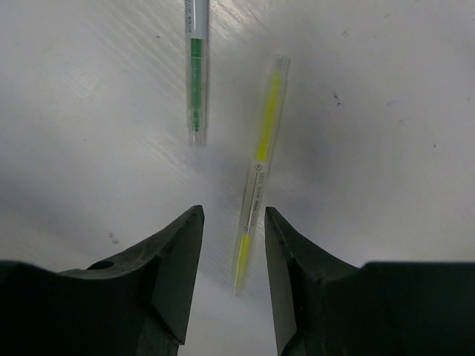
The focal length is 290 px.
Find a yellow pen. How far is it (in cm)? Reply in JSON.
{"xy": [261, 159], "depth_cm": 16.5}
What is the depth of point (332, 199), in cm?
17.4
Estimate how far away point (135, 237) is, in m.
0.189
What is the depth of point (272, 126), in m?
0.158
